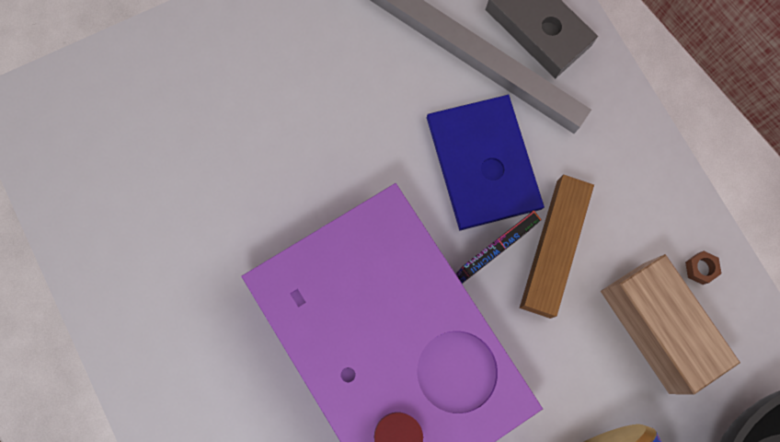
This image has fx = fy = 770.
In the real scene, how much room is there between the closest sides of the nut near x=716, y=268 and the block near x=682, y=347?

2.1 centimeters

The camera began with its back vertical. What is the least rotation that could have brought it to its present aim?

78 deg

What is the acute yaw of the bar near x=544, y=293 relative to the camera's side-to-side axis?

71 deg

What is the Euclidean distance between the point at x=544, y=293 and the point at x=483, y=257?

5.7 centimeters

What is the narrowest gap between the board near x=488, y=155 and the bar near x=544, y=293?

0.4 centimeters

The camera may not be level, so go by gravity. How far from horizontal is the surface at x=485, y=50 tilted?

0 deg

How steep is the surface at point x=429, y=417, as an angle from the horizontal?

0 deg

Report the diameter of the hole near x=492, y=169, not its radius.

1.6 centimeters

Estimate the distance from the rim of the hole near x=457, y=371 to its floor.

0.6 centimeters

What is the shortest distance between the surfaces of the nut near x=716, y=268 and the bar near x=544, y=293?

7.8 centimeters

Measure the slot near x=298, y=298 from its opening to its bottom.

0.3 centimeters

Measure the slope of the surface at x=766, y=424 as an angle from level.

44 deg

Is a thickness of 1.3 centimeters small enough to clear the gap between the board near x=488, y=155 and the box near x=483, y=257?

No

